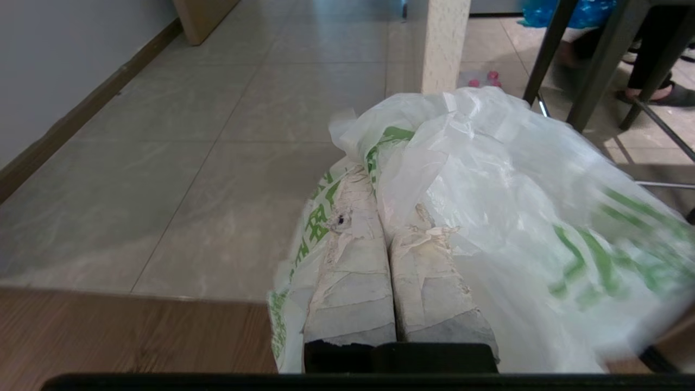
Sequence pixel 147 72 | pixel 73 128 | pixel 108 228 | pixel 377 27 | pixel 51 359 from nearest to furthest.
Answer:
1. pixel 51 359
2. pixel 108 228
3. pixel 73 128
4. pixel 147 72
5. pixel 377 27

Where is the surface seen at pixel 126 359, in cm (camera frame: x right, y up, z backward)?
(-48.7, -35.4, -76.4)

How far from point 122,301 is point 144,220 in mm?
265

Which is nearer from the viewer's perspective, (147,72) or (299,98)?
(299,98)

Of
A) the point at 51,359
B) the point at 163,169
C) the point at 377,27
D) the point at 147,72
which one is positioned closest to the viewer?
the point at 51,359

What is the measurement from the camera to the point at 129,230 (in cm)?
102.1

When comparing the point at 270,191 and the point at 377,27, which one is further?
the point at 377,27

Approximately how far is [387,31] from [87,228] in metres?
1.655

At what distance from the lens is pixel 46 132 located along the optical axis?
1.273m

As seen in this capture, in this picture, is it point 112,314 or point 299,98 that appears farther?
point 299,98

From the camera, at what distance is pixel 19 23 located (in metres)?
1.176

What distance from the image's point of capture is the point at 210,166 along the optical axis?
1.197 meters

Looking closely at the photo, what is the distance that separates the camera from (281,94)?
4.925 ft

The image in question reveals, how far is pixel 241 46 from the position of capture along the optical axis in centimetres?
187.9

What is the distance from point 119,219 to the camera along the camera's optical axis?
1.051 m

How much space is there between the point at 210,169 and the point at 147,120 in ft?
1.560

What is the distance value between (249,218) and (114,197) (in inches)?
18.56

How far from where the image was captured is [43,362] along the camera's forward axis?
2.524 ft

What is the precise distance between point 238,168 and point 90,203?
467 millimetres

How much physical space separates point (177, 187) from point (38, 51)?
2.430 ft

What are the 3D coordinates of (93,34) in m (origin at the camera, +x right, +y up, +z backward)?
(-1.073, 0.689, -1.465)

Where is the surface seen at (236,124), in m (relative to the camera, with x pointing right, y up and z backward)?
(-0.436, 0.287, -1.368)

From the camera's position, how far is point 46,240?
1.010 meters
